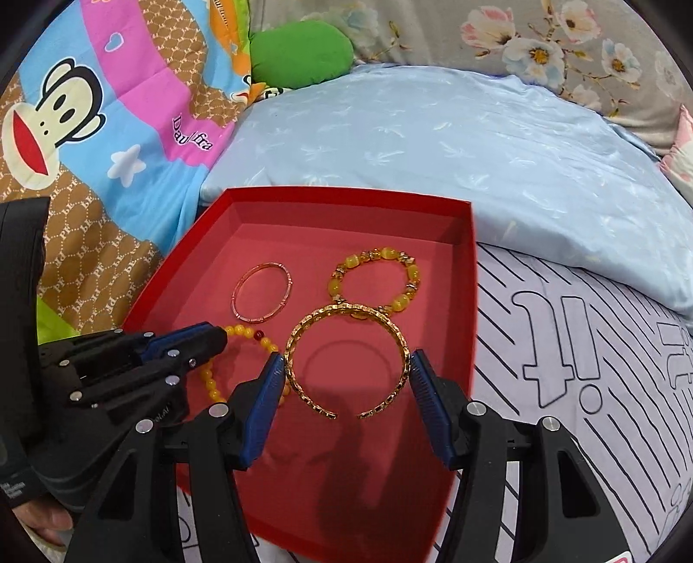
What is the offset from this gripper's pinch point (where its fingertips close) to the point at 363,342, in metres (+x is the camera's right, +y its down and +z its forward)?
(0.010, -0.002, 0.052)

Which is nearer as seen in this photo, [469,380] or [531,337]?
[469,380]

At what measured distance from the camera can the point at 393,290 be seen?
203 millimetres

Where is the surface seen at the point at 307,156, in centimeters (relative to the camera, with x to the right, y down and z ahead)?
(-4.6, -15.6, 28.0)

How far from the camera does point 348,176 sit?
24.3 centimetres

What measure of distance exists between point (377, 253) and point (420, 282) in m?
0.044

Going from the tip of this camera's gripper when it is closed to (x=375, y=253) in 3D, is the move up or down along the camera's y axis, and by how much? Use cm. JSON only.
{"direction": "up", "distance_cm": 6.9}

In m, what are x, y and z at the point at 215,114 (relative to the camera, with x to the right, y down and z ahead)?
(-0.245, -0.329, 0.376)

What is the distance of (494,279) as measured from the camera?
7.85 inches

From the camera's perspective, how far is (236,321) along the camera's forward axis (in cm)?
20.5

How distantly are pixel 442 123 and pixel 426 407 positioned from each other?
0.389 meters

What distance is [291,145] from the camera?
0.307 m

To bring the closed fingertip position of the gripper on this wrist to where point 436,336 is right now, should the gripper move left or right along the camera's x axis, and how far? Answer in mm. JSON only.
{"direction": "right", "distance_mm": 60}

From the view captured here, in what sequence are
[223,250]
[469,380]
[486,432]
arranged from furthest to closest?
[223,250] > [469,380] > [486,432]

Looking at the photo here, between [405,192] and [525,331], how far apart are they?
0.467 feet

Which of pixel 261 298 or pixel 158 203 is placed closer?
pixel 261 298

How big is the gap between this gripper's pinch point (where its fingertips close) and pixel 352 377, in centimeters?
4.2

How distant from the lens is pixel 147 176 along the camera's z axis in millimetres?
277

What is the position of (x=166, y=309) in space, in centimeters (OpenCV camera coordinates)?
(-16.2, 1.6, 20.1)

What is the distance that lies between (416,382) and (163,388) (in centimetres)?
10.9

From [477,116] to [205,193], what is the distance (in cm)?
44.0

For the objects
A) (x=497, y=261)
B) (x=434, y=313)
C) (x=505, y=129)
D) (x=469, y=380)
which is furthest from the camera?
(x=505, y=129)

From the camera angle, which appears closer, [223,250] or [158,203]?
[223,250]

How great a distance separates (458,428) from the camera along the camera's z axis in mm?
69

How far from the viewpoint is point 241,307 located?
0.213m

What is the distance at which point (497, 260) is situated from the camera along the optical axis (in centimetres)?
21.0

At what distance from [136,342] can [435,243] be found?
24.1 cm
